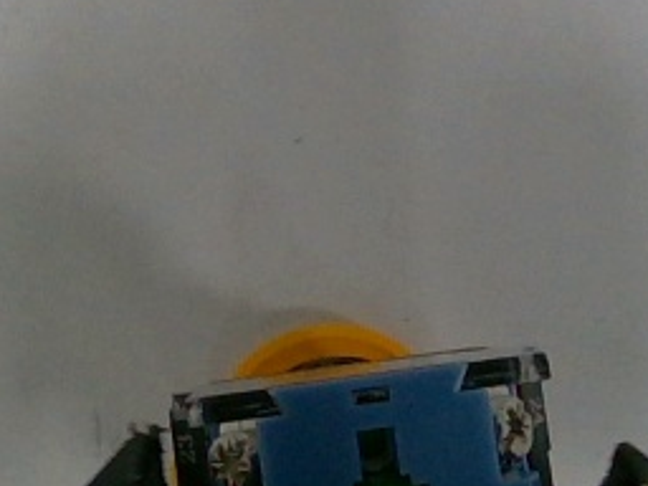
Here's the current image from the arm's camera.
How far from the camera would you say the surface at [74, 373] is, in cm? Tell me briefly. The surface at [74, 373] sits about 15.9 centimeters away.
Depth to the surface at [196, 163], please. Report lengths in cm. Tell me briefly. Somewhere near 16.4 centimeters.
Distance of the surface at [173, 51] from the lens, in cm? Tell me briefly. It's about 16.6 centimeters away.
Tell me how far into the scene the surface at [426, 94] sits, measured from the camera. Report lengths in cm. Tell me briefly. 16.9 centimeters from the camera.
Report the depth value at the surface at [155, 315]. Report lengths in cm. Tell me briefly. About 16.1 centimeters from the camera.
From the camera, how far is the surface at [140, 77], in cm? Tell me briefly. Roughly 16.5 centimeters.
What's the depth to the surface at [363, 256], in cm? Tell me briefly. 16.5 centimeters, roughly.
